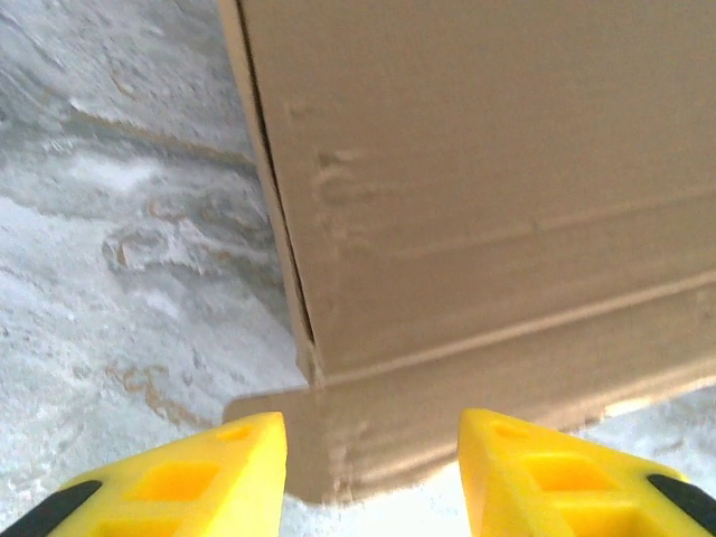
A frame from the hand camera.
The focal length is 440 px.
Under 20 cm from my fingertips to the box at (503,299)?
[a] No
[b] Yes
b
